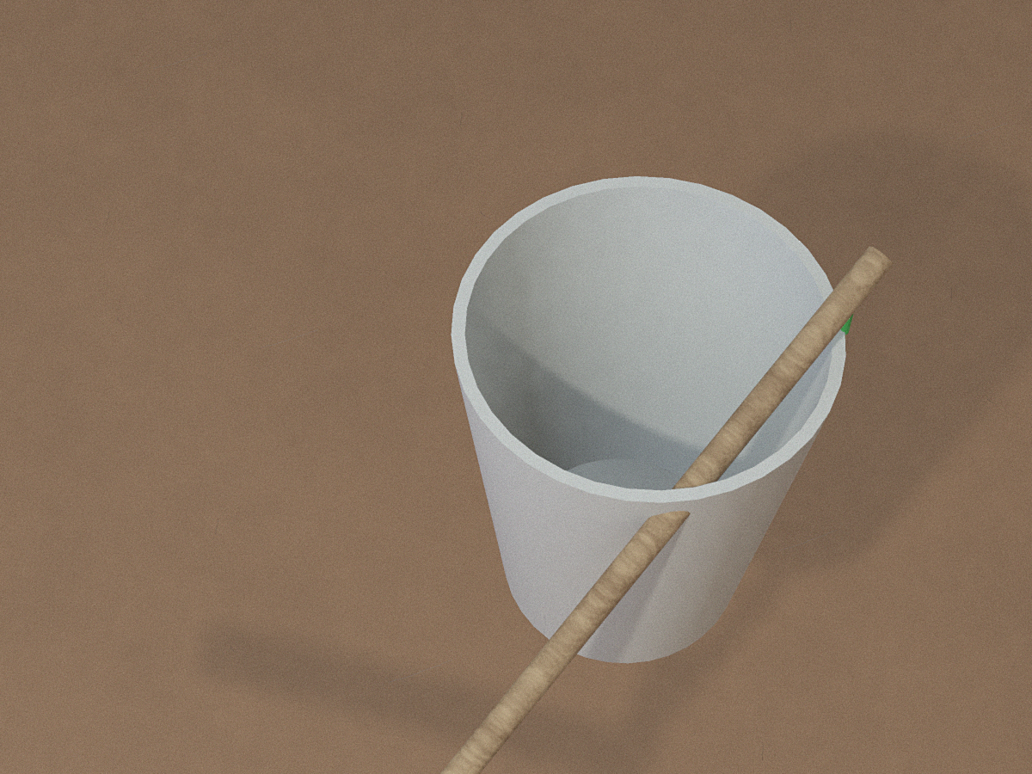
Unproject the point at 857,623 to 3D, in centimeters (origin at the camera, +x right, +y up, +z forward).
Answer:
(14.3, -9.9, 91.3)

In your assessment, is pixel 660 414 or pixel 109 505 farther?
pixel 109 505

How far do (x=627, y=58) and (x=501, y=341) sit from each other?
588 millimetres

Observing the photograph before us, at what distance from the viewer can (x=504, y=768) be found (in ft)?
2.869

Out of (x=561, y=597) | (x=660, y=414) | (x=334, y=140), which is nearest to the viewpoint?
(x=561, y=597)

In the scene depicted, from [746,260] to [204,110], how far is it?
1.951 ft

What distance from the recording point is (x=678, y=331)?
1.764 feet

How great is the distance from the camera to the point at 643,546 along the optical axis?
0.461 m

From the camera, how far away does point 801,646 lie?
0.906 meters

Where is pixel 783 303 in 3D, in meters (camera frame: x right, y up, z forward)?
(0.062, 0.019, 0.505)

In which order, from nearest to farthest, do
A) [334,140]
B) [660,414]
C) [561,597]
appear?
[561,597]
[660,414]
[334,140]

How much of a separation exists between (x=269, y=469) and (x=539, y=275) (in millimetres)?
453

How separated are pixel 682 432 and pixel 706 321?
0.043 m

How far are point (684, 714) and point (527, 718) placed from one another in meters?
0.064

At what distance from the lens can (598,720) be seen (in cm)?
88.7

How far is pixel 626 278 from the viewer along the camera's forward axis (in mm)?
526

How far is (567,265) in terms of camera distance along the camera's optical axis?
1.695ft

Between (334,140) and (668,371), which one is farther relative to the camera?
(334,140)

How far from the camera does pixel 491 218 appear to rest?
3.361ft

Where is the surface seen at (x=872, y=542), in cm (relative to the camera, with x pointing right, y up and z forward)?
(15.3, -6.6, 93.4)

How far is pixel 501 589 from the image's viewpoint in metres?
0.918

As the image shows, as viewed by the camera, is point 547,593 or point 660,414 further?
point 660,414
